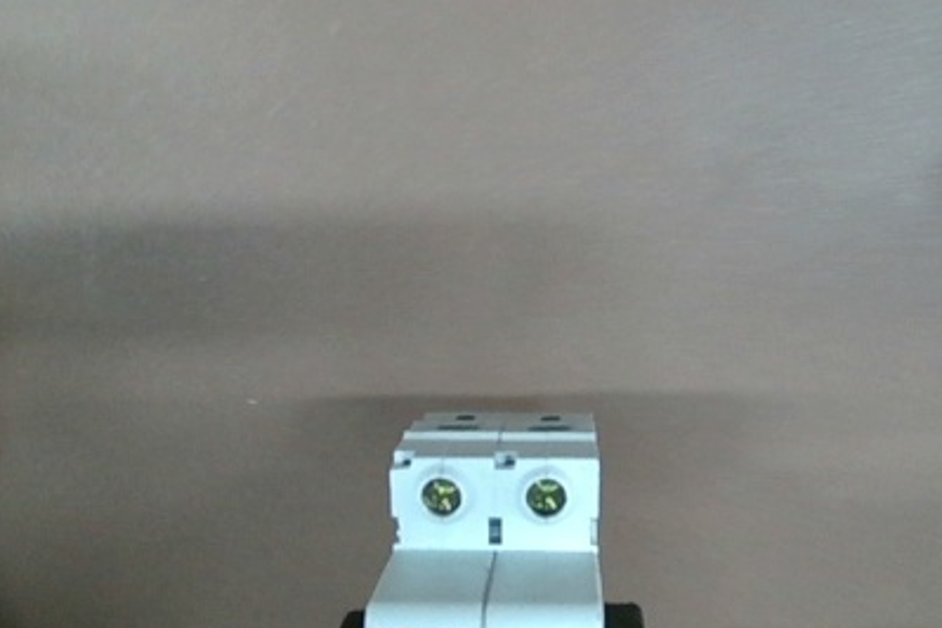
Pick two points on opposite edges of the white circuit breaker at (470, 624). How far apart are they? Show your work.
Physical span ≈ 3.7 cm
Opposite edges: (367, 624), (603, 624)
Span in pixels = 603 - 367 = 236 px
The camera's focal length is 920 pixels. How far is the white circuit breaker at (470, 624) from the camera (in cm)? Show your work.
Depth = focal length · physical span / span in pixels = 920 · 3.7 / 236 = 14.4 cm
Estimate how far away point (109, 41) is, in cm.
21.2
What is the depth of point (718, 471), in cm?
22.2
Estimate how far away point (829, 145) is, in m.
0.21
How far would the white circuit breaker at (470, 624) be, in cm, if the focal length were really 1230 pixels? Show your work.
Depth = focal length · physical span / span in pixels = 1230 · 3.7 / 236 = 19.3 cm
